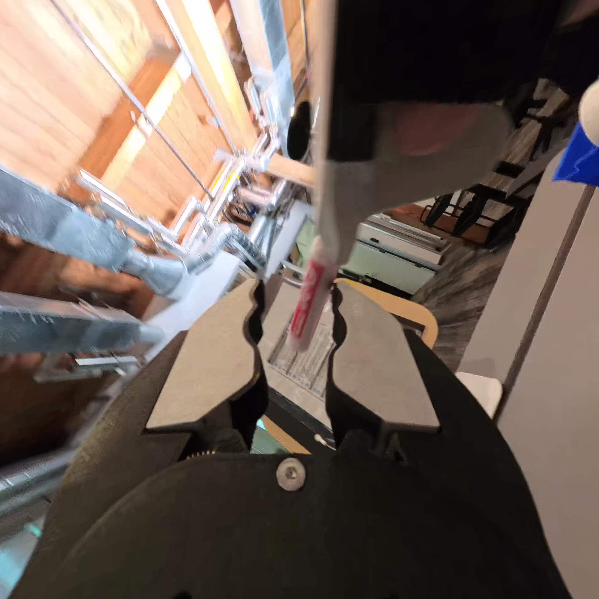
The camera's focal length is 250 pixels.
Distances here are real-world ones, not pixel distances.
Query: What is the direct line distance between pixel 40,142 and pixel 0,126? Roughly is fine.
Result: I'd say 0.2 m.
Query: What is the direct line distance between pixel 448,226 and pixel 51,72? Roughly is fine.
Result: I'd say 3.5 m.
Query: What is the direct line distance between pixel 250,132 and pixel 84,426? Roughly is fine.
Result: I'd say 3.9 m.
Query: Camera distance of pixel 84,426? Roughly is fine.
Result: I'd say 2.9 m.
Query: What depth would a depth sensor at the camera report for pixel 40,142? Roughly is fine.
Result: The depth is 1.8 m.
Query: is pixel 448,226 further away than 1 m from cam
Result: Yep
